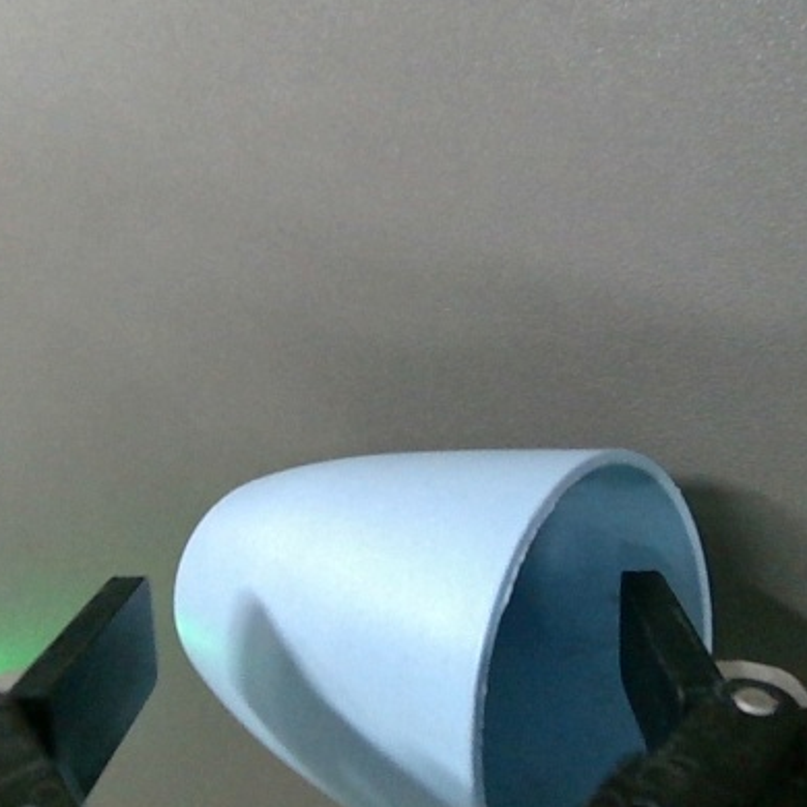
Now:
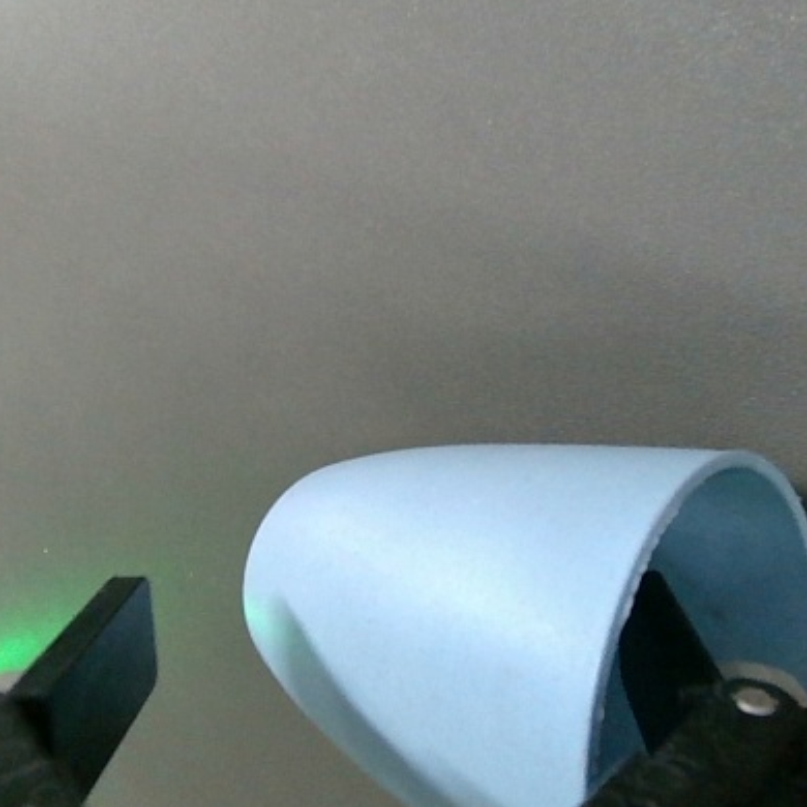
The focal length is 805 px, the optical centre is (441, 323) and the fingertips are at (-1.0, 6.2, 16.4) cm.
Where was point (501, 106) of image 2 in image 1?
[407, 135]
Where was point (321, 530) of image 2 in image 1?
[244, 541]
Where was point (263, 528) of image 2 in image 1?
[191, 543]
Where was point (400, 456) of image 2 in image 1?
[316, 468]
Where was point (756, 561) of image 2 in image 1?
[645, 553]
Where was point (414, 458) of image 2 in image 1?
[329, 470]
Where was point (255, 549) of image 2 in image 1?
[184, 563]
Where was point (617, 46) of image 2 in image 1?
[509, 79]
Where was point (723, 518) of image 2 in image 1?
[610, 513]
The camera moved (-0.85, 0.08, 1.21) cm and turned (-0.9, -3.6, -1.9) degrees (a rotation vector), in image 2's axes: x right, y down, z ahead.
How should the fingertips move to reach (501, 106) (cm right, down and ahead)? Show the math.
Match in image 1: (407, 135)
Lens distortion: small
Corrected for the turn = (407, 135) rotated by (0.9, 3.6, 1.9) degrees = (464, 122)
Shift in x = 464 - 501 = -37 px
Pixels from centre = 464 - 441 = 23 px
Depth = (focal length * move right - pixels from centre * move ahead) / shift = (805 * (-0.85) - 23 * 1.21) / (-37) = (-684.25 - 27.83) / (-37) = -712.08 / (-37) = 19.2 cm
Right of the camera = (x - centre x) * depth / focal length = (501 - 441) * 19.2 / 805 = 1.4 cm
Down from the camera = (y - centre y) * depth / focal length = (106 - 323) * 19.2 / 805 = -5.2 cm
From the fingertips = (right, down, depth) - fingertips = (1.4, -5.2, 19.2) - (-1.0, 6.2, 16.4) = (2.4, -11.4, 2.8) cm
Would closing now pinch that exact spot? no
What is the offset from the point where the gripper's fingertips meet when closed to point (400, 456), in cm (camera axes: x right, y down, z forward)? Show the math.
Match in image 1: (316, 468)
Lens distortion: small
Corrected for the turn = (316, 468) rotated by (0.9, 3.6, 1.9) degrees = (363, 451)
Shift in x = 363 - 400 = -37 px
Pixels from centre = 363 - 441 = -78 px
Depth = (focal length * move right - pixels from centre * move ahead) / shift = (805 * (-0.85) - (-78) * 1.21) / (-37) = (-684.25 - (-94.38)) / (-37) = -589.87 / (-37) = 15.9 cm
Right of the camera = (x - centre x) * depth / focal length = (400 - 441) * 15.9 / 805 = -0.8 cm
Down from the camera = (y - centre y) * depth / focal length = (456 - 323) * 15.9 / 805 = 2.6 cm
From the fingertips = (right, down, depth) - fingertips = (-0.8, 2.6, 15.9) - (-1.0, 6.2, 16.4) = (0.2, -3.6, -0.5) cm
Would closing now pinch that exact spot? no
